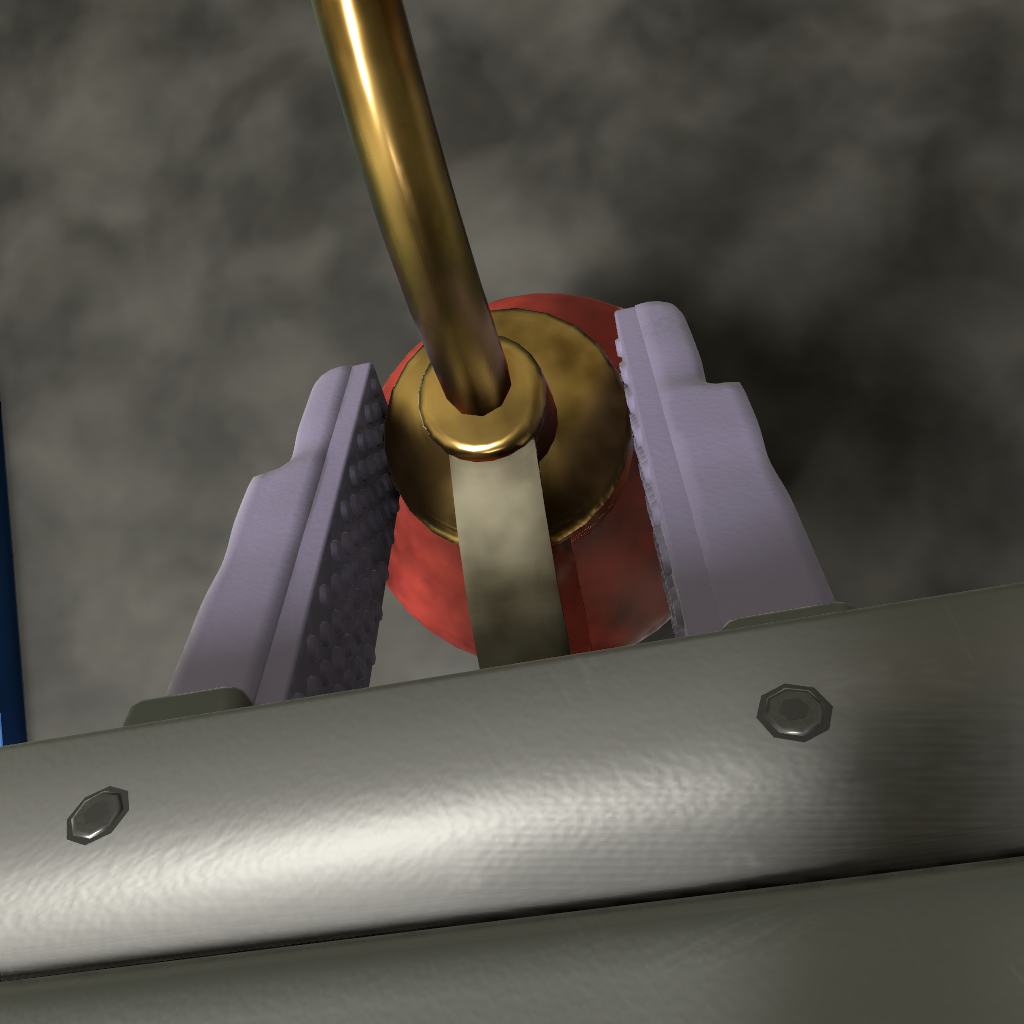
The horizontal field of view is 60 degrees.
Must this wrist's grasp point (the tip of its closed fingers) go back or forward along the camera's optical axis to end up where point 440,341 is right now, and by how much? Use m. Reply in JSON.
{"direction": "back", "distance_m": 0.043}

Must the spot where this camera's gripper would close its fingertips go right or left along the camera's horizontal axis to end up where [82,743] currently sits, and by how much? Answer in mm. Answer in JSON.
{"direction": "left", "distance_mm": 33}

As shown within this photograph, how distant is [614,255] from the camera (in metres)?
0.28

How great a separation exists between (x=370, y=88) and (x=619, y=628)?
108mm

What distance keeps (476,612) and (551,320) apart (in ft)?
0.17

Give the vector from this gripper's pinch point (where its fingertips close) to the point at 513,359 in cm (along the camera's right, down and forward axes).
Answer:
(0.1, 0.1, -3.1)

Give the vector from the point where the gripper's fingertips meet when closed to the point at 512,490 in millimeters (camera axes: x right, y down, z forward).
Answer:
(1, 18, -32)

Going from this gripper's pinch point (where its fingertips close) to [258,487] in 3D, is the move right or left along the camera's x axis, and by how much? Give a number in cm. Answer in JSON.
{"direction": "left", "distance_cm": 3.4}

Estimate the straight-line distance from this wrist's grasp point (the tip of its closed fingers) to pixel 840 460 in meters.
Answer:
0.14

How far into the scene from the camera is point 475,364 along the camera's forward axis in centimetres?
11.2

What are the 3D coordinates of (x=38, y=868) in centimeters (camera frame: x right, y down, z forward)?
(-3.3, 2.5, 6.3)

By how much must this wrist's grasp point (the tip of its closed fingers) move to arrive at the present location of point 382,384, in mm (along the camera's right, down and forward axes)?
(-40, -19, 133)

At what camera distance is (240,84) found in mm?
306

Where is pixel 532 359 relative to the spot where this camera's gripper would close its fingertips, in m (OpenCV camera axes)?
(0.004, 0.001, -0.030)

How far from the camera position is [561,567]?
0.14 meters

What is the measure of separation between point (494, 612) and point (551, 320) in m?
0.05

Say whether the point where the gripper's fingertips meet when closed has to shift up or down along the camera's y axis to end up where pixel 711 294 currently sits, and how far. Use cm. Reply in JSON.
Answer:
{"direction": "up", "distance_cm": 4.5}

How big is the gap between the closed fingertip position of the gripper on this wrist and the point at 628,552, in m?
0.04

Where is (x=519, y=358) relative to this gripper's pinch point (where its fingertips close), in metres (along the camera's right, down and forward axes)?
(0.002, 0.000, -0.031)

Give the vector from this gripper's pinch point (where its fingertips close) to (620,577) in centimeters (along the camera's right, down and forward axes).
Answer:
(2.1, 3.3, 1.0)
